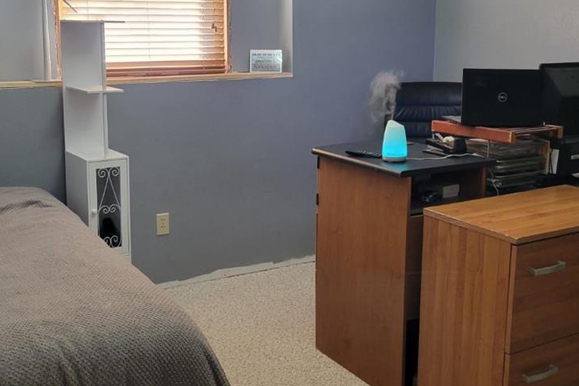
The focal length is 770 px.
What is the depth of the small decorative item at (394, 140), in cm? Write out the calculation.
Edges: (396, 120), (391, 162)
Real span ≈ 16.0 cm
Span in pixels = √((396 − 391)² + (162 − 120)²) = 42 px
Depth = focal length × real span ÷ span in pixels = 770 × 16.0 ÷ 42 = 293.3 cm
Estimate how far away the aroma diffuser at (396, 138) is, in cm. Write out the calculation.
Edges: (395, 120), (391, 162)
Real span ≈ 16.2 cm
Span in pixels = √((395 − 391)² + (162 − 120)²) = 42 px
Depth = focal length × real span ÷ span in pixels = 770 × 16.2 ÷ 42 = 297.0 cm
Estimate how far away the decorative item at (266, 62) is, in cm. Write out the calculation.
Edges: (248, 61), (283, 61)
Real span ≈ 19.1 cm
Span in pixels = 283 − 248 = 35 px
Depth = focal length × real span ÷ span in pixels = 770 × 19.1 ÷ 35 = 420.2 cm
